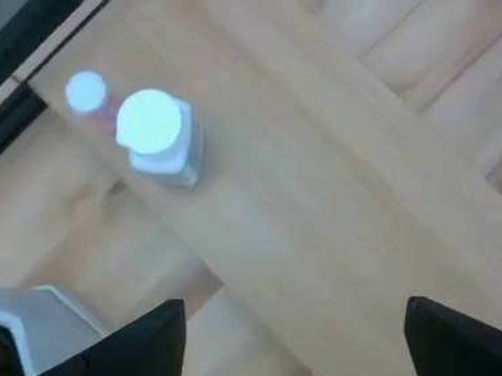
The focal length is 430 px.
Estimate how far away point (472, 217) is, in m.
0.324
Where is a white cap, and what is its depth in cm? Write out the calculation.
Position in the image: (149, 125)
Endpoints: (147, 155), (151, 90)
Apparent size = sqrt((151 - 147)^2 + (155 - 90)^2) = 65 px
Actual size: about 3.9 cm
Depth = focal length * actual size / apparent size = 430 * 3.9 / 65 = 25.8 cm
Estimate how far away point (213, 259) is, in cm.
33.3
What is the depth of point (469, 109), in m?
0.373
